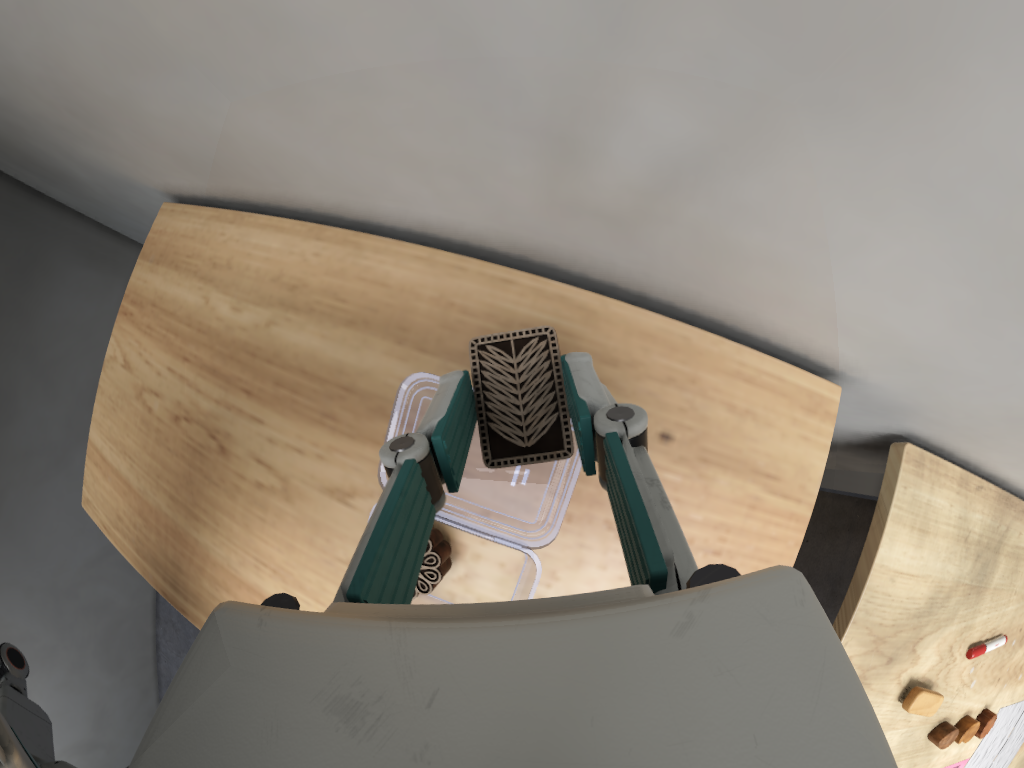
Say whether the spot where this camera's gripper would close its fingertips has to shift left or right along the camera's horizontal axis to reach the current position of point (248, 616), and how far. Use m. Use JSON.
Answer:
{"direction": "left", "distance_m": 0.045}

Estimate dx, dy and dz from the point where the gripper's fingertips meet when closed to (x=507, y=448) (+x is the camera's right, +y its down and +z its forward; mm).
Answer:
(-4, 21, 15)

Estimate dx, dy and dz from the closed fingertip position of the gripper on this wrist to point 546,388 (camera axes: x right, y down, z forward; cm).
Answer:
(1.3, -0.7, 1.5)

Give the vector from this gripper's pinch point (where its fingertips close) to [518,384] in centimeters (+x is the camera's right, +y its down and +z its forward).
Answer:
(0.1, -0.8, 1.6)

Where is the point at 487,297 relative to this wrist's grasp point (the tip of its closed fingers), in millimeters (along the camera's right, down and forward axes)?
(-21, -75, 141)

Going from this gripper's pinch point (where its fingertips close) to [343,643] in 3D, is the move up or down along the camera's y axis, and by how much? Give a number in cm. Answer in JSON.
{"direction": "down", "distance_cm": 2.7}

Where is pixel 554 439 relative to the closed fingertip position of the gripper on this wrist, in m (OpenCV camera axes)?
(0.017, 0.016, 0.014)

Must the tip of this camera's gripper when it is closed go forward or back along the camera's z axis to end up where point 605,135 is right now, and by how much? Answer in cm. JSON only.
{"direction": "back", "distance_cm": 2.4}

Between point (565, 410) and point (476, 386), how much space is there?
4.2 centimetres

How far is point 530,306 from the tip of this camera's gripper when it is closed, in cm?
15.2

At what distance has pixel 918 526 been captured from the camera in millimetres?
301

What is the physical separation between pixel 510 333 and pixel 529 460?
5.9 cm

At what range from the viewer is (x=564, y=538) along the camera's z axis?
28.5 cm

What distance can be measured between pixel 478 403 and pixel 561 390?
0.038 metres

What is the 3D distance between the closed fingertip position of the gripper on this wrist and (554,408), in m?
0.021

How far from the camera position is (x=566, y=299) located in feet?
1.005

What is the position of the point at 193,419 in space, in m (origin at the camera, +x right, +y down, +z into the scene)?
(-0.321, 0.036, 0.333)

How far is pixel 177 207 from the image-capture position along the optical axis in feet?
1.242

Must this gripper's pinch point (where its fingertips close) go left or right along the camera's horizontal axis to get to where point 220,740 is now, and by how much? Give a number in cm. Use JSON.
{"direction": "left", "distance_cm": 4.0}

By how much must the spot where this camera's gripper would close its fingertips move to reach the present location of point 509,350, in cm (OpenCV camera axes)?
(-0.4, -2.4, 2.1)
